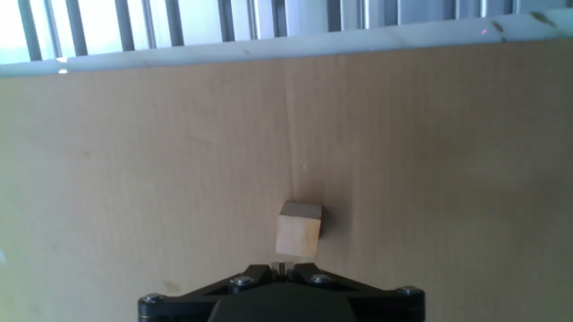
Grasp planning: width of the block? [mm] Answer: 29 mm
